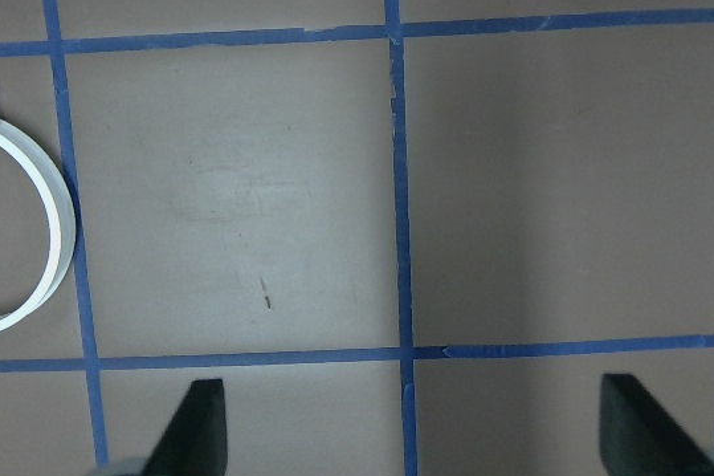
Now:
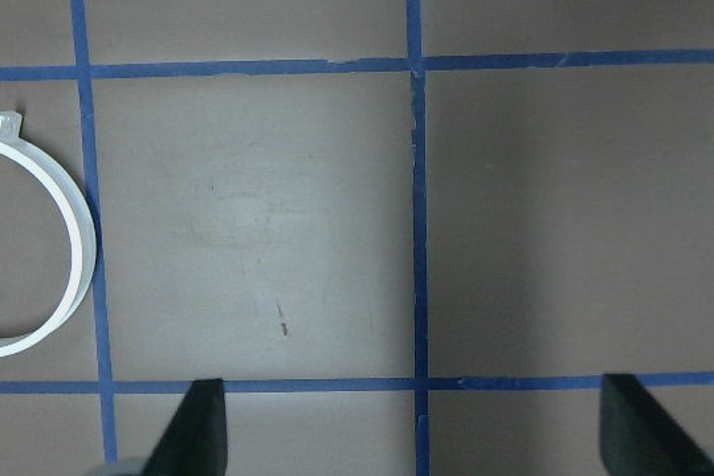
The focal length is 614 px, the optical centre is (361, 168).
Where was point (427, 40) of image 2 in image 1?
[405, 6]
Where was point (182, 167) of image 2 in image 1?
[159, 142]
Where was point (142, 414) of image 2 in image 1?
[128, 389]
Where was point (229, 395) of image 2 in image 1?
[215, 369]
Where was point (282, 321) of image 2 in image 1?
[266, 294]
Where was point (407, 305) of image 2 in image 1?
[391, 276]
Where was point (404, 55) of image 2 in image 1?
[382, 22]
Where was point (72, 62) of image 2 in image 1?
[43, 38]
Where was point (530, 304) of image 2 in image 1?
[515, 272]
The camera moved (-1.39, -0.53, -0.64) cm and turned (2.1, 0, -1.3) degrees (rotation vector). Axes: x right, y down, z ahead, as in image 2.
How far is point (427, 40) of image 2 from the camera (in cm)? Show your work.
Same point in image 1: (405, 6)
Lens distortion: small
With the camera's turn undone = (405, 6) rotated by (-2.1, 0, 1.3) degrees = (408, 31)
Disparity in x = 408 - 427 = -19 px
Pixels from centre = 408 - 361 = 47 px
Depth = (focal length · move right - pixels from centre · move ahead) / disparity = (614 · (-1.39) - 47 · (-0.64)) / (-19) = (-853.46 - (-30.08)) / (-19) = -823.38 / (-19) = 43.3 cm
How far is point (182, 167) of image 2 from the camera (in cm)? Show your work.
Same point in image 1: (159, 142)
Lens distortion: small
With the camera's turn undone = (159, 142) rotated by (-2.1, 0, 1.3) degrees = (160, 160)
Disparity in x = 160 - 182 = -22 px
Pixels from centre = 160 - 361 = -201 px
Depth = (focal length · move right - pixels from centre · move ahead) / disparity = (614 · (-1.39) - (-201) · (-0.64)) / (-22) = (-853.46 - 128.64) / (-22) = -982.1 / (-22) = 44.6 cm
